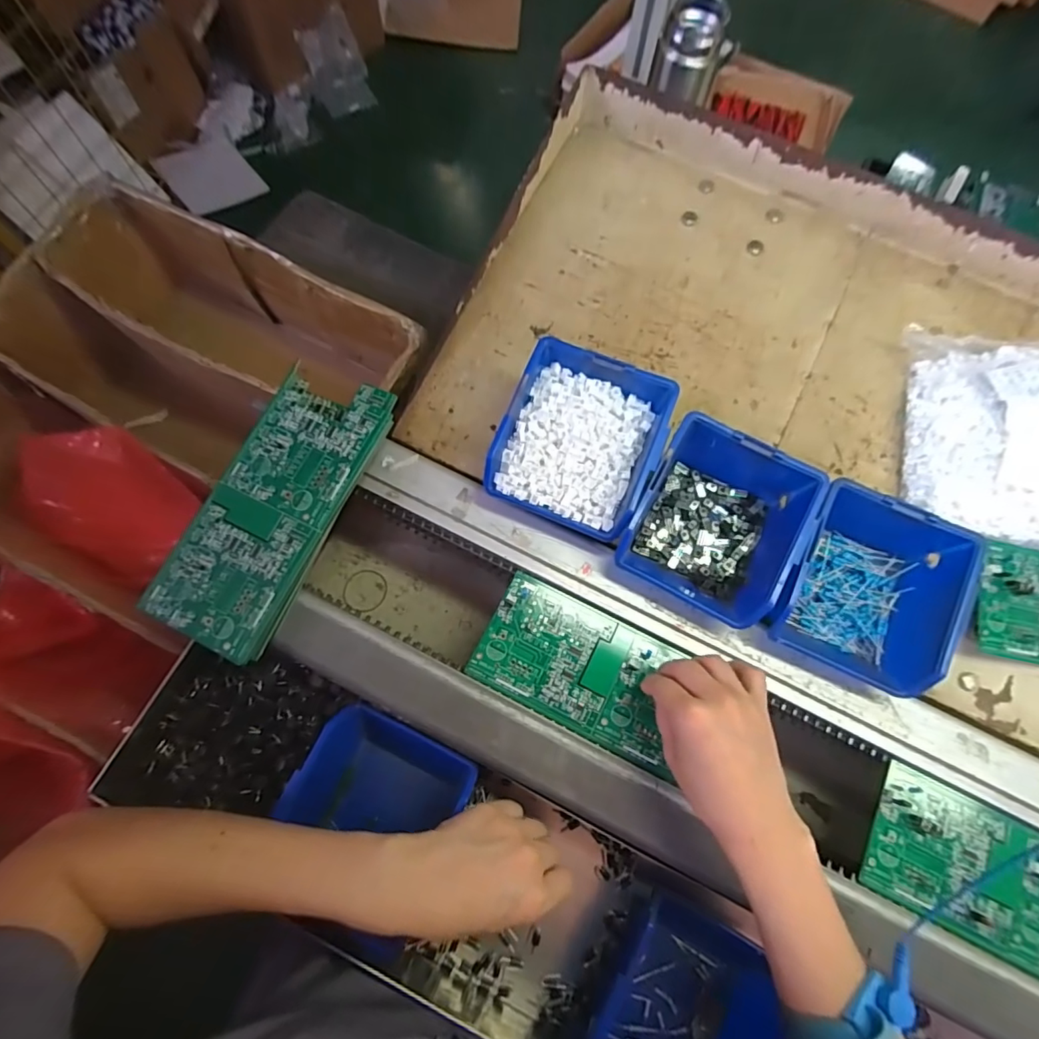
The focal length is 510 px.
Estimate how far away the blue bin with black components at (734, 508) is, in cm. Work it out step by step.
Endpoints: (762, 442), (684, 600)
Physical span ≈ 14.0 cm
Span in pixels = √((762 − 684)² + (600 − 442)²) = 176 px
Distance = focal length × physical span ÷ span in pixels = 510 × 14.0 ÷ 176 = 40.6 cm
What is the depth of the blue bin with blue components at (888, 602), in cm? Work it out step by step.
Endpoints: (799, 543), (971, 616)
Physical span ≈ 14.5 cm
Span in pixels = √((971 − 799)² + (616 − 543)²) = 187 px
Distance = focal length × physical span ÷ span in pixels = 510 × 14.5 ÷ 187 = 39.5 cm
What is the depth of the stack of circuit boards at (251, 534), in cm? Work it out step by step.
Endpoints: (367, 386), (212, 652)
Physical span ≈ 24.2 cm
Span in pixels = √((367 − 212)² + (652 − 386)²) = 308 px
Distance = focal length × physical span ÷ span in pixels = 510 × 24.2 ÷ 308 = 40.1 cm
